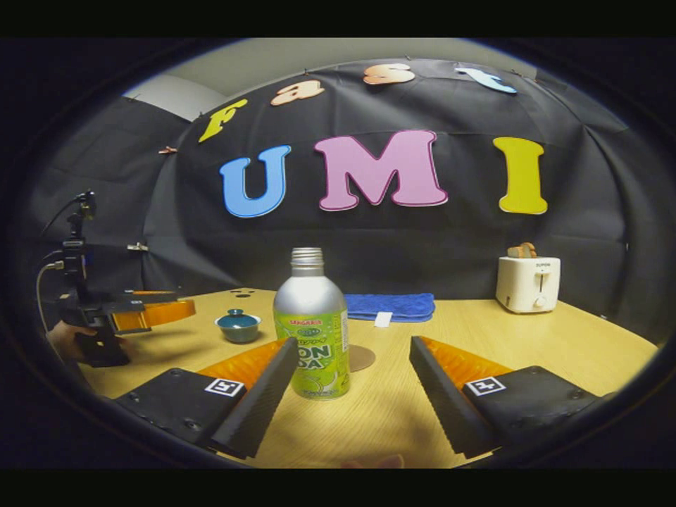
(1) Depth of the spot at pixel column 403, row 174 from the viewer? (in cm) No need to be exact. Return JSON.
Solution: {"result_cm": 54}
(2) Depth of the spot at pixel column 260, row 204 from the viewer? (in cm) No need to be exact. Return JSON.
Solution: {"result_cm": 68}
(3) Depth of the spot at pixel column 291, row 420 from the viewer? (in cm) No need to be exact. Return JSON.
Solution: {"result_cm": 15}
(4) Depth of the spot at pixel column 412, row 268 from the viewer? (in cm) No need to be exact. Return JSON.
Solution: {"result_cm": 58}
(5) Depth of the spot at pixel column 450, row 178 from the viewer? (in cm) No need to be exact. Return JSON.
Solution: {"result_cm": 50}
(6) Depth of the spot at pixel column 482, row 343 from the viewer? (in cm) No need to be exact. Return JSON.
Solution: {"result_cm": 27}
